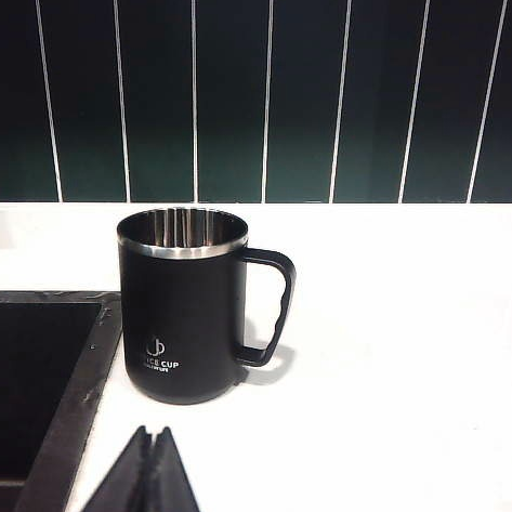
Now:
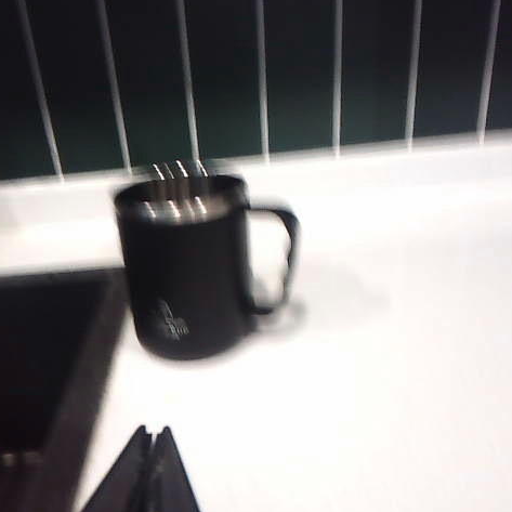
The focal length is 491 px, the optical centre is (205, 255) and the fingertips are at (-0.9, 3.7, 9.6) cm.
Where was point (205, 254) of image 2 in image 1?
[201, 290]
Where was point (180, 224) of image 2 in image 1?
[179, 258]
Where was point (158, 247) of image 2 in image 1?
[156, 279]
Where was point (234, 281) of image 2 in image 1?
[227, 321]
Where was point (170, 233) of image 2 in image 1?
[169, 265]
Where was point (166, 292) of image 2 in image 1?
[159, 325]
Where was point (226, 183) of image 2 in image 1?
[226, 222]
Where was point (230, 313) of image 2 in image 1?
[220, 352]
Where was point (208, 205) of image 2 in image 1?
[208, 241]
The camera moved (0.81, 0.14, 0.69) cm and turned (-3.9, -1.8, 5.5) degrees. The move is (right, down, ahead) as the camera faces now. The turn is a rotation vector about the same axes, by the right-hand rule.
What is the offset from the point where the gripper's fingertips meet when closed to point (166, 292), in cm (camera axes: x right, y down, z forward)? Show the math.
Match in image 1: (159, 325)
Lens distortion: small
With the camera's turn undone = (159, 325) rotated by (3.9, 1.8, -5.5) degrees = (180, 294)
Disparity in x = 180 − 166 = 14 px
Pixels from centre = 180 − 205 = -25 px
Depth = (focal length × move right − pixels from centre × move ahead) ÷ disparity = (491 × 0.81 − (-25) × 0.69) ÷ 14 = (397.71 − (-17.25)) ÷ 14 = 414.96 ÷ 14 = 29.6 cm
Right of the camera = (x − centre x) × depth ÷ focal length = (166 − 205) × 29.6 ÷ 491 = -2.4 cm
Down from the camera = (y − centre y) × depth ÷ focal length = (292 − 255) × 29.6 ÷ 491 = 2.2 cm
Offset = (right, down, depth) − fingertips = (-2.4, 2.2, 29.6) − (-0.9, 3.7, 9.6) = (-1.5, -1.5, 20.0) cm
Between the fingers? no
